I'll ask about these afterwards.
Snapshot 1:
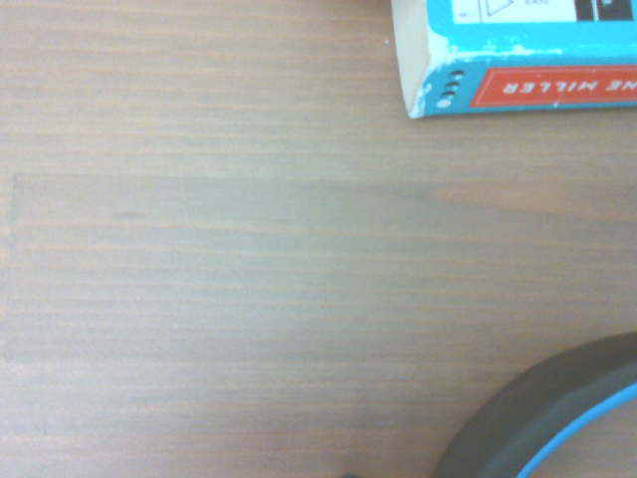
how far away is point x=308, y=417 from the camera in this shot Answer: 158 mm.
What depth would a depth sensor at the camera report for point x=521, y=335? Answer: 165 mm.
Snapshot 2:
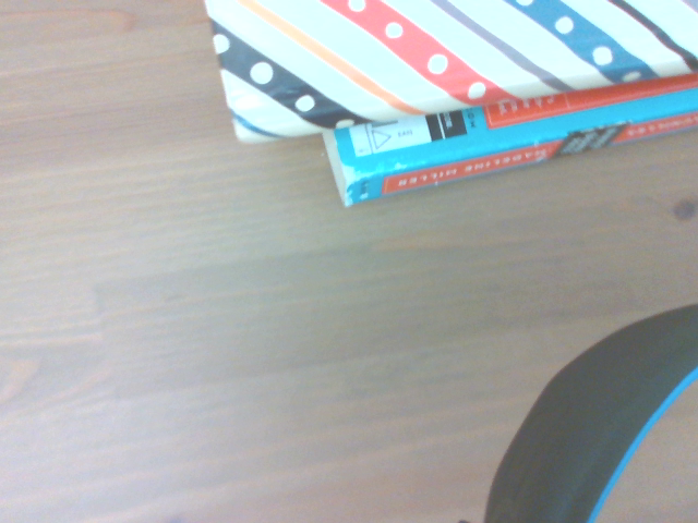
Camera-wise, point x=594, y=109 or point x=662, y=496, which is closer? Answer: Point x=594, y=109.
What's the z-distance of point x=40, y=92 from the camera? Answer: 251 mm.
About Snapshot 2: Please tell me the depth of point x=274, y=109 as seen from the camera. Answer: 187 mm.
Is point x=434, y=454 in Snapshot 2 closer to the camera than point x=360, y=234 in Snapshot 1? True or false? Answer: False.
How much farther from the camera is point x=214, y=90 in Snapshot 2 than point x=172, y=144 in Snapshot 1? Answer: 95 mm.
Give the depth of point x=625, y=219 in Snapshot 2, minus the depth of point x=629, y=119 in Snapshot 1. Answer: 97 mm.
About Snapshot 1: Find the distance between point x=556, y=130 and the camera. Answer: 170 mm.
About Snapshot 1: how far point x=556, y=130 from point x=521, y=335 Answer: 58 mm.
